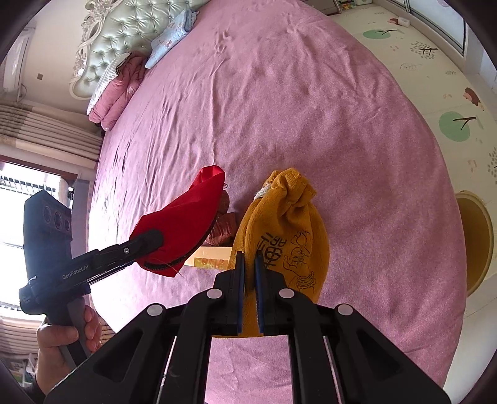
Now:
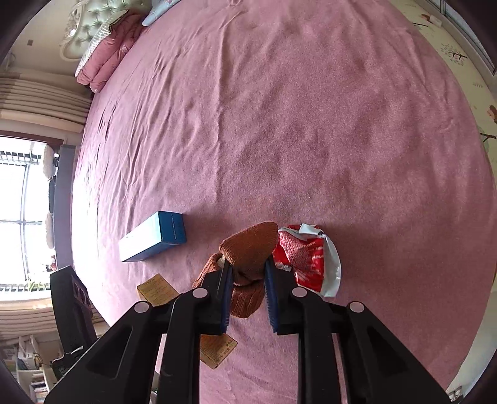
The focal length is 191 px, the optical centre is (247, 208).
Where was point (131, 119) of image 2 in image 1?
[145, 153]
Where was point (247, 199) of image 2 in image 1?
[234, 198]
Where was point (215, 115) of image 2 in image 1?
[211, 145]
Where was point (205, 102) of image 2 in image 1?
[204, 136]
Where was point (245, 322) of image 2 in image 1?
hidden
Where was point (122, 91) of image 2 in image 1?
[134, 130]
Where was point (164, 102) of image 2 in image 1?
[173, 138]
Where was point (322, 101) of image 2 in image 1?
[278, 124]
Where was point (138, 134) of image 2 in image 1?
[153, 164]
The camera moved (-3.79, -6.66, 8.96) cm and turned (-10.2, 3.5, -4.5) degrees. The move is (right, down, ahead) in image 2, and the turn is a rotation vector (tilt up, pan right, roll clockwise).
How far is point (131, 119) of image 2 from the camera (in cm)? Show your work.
Same point in image 1: (145, 153)
Lens distortion: too large to triangulate
Estimated depth ≈ 44.5 cm
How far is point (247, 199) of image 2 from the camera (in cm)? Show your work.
Same point in image 1: (234, 198)
Lens distortion: small
With the camera's turn undone = (234, 198) rotated by (10.2, -3.5, 4.5) degrees = (224, 162)
Parallax in y = 162 - 199 = -37 px
Pixels from centre = 162 - 208 = -46 px
Depth = (focal length × move down - pixels from centre × move ahead) / parallax = (191 × (-6.66) - (-46) × 8.96) / (-37) = (-1272.06 - (-412.16)) / (-37) = -859.9 / (-37) = 23.2 cm
